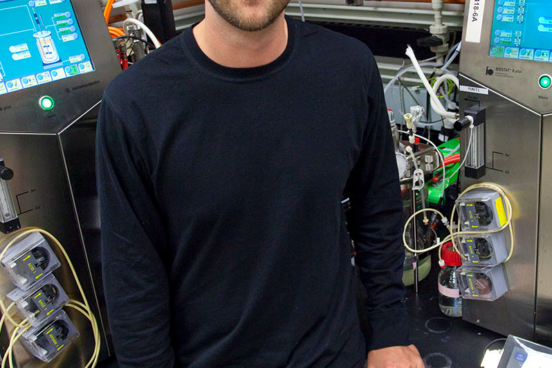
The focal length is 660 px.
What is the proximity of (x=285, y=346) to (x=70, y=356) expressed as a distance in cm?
60

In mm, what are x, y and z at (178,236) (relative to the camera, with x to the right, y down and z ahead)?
(-158, 87, 1144)

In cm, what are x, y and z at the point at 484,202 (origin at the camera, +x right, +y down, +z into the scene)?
(45, 4, 139)

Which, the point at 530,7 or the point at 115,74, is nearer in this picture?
the point at 530,7

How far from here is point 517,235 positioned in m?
1.37

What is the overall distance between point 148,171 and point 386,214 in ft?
1.62

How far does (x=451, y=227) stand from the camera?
1.50 metres

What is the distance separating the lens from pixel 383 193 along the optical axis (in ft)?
4.33

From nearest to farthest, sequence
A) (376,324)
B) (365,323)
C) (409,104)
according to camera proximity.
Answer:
(376,324) < (365,323) < (409,104)

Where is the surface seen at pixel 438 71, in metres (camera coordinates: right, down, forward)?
(0.50, -0.35, 1.97)

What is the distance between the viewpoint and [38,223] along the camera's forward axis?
147 cm

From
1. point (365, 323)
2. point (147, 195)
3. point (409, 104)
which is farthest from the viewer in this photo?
point (409, 104)

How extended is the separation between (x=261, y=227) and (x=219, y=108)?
0.21 meters

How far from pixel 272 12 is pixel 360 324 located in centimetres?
69

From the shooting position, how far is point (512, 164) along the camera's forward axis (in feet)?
4.32

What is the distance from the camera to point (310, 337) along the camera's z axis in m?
1.22

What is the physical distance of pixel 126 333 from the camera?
115 centimetres

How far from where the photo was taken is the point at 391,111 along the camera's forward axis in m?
2.44

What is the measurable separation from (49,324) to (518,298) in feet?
3.32

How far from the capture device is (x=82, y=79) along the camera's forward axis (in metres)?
1.50

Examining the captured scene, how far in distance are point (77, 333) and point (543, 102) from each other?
3.67ft

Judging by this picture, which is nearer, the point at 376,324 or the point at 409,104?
the point at 376,324

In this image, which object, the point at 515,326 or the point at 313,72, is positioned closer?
the point at 313,72
